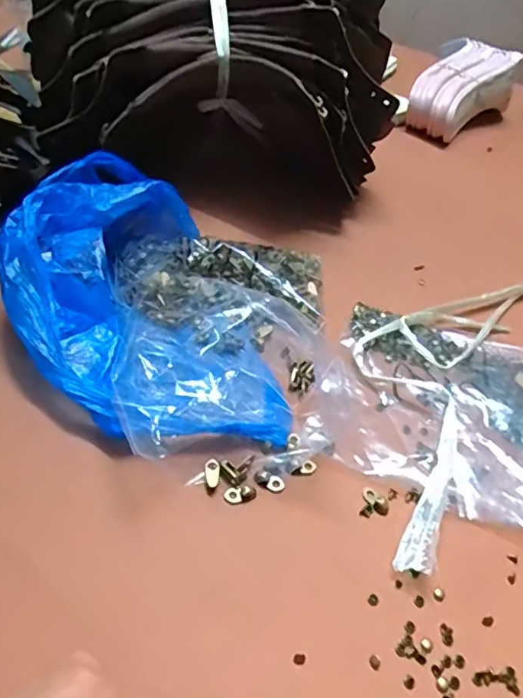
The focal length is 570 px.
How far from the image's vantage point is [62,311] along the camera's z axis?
1.229 feet

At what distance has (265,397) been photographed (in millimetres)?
381

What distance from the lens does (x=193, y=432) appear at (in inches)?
13.44

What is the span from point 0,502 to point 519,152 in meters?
0.695

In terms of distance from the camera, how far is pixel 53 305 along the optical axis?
1.201 feet

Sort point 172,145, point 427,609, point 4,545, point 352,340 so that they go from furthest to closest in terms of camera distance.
point 172,145, point 4,545, point 352,340, point 427,609

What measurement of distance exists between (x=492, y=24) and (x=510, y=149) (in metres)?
0.462

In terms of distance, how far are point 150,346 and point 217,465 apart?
0.102 m

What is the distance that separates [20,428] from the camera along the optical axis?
45.7cm

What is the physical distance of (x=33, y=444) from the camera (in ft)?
1.540

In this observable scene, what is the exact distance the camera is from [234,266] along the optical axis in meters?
0.456

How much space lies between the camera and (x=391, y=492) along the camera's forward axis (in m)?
0.346

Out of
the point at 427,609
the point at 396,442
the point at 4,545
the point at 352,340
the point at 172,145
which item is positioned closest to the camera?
the point at 427,609

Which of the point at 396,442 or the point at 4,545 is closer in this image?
the point at 396,442

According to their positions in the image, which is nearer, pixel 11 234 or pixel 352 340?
pixel 11 234

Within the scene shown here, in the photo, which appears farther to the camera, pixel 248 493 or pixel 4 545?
pixel 4 545

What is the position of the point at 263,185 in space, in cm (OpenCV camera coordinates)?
(0.2, -20.8, 71.6)

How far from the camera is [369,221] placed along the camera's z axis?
554 millimetres

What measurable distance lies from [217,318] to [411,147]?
0.369m

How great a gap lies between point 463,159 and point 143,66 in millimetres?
404

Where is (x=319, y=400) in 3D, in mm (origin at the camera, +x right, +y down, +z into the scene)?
(39, 35, 383)

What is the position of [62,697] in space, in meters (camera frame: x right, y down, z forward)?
(-0.069, 0.121, 0.199)

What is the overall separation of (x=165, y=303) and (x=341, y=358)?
142mm
